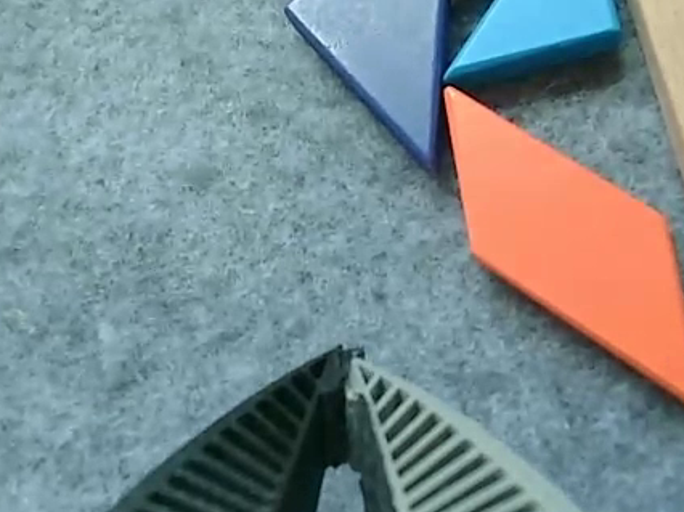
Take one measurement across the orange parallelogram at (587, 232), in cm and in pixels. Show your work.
True size ≈ 2.5 cm
Opposite edges: (539, 303), (618, 188)
Size in the image = √((618 − 539)² + (303 − 188)²) = 140 px
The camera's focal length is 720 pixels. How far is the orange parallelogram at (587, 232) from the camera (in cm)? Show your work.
Distance from the camera = focal length × true size / size in the image = 720 × 2.5 / 140 = 12.9 cm
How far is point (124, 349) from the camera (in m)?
0.159
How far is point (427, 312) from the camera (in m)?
0.145
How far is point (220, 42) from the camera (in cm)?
16.5
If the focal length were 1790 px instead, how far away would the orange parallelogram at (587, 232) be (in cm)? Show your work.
Distance from the camera = focal length × true size / size in the image = 1790 × 2.5 / 140 = 32.0 cm
